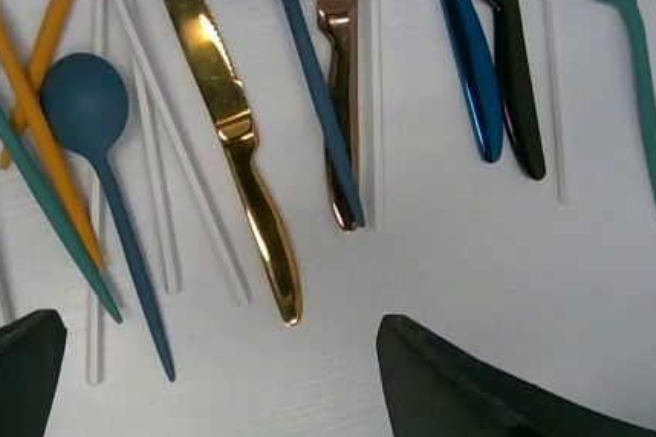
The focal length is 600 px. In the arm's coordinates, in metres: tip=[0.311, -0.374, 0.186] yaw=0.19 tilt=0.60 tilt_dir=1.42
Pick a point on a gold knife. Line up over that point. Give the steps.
Gold knife: pixel (216, 93)
Where the gripper would land: (160, 193)
Error right in the image: about 0.027 m
Error up in the image: about 0.047 m
Image right, in the arm's axes = (cos(yaw), sin(yaw)) = (cos(0.19), sin(0.19)) = (0.982, 0.189)
Image up, in the arm's axes = (-sin(yaw), cos(yaw)) = (-0.189, 0.982)
Move = error right * image right + error up * image up = 0.027 * (0.982, 0.189) + 0.047 * (-0.189, 0.982) = (0.018, 0.051) m
New position = tip + move = (0.311, -0.374) + (0.018, 0.051) = (0.329, -0.323) m
Distance to move = sqrt(0.018^2 + 0.051^2) = 0.054 m
Lined up already (within 0.02 m)? 0.054 >= 0.02, so no
